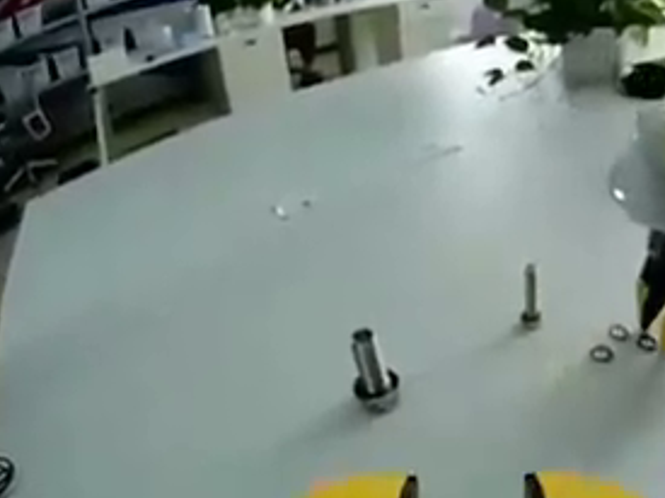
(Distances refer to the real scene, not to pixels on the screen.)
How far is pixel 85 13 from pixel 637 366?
222.85 inches

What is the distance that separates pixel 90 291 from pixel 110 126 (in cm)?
481.4

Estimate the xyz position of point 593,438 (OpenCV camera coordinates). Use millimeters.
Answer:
(173, 133, 301)

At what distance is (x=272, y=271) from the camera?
57.3cm

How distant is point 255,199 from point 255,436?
429 millimetres

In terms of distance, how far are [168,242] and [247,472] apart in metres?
0.42

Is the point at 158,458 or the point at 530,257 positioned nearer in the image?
the point at 158,458

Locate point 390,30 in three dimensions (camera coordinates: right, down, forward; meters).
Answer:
(0.324, -1.420, 3.112)

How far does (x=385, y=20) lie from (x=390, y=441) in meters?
3.23

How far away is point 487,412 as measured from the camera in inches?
13.73

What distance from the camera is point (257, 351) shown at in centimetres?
46.8

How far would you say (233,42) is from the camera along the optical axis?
9.524 ft

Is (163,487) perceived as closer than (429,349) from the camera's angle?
Yes

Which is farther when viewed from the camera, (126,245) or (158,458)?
(126,245)

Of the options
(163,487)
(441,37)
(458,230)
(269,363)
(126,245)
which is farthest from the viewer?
(441,37)

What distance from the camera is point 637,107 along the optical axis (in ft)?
2.58

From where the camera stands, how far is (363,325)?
465 mm

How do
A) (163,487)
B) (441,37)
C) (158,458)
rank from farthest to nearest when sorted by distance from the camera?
(441,37)
(158,458)
(163,487)

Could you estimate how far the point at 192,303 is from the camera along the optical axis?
1.836 feet

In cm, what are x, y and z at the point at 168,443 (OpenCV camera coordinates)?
(-14.5, 15.9, 39.5)

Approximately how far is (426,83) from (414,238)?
0.65 m

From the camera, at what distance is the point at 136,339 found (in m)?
0.53

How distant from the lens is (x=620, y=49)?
2.922 ft
